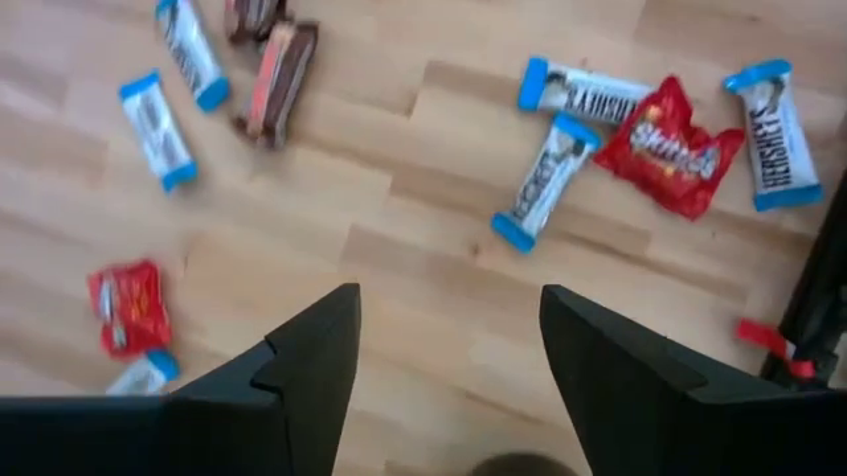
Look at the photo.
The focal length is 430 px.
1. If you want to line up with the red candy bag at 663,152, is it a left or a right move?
right
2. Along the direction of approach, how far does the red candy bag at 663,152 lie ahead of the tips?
17.3 centimetres
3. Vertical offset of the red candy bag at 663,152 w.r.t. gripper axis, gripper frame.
up 1.0 centimetres
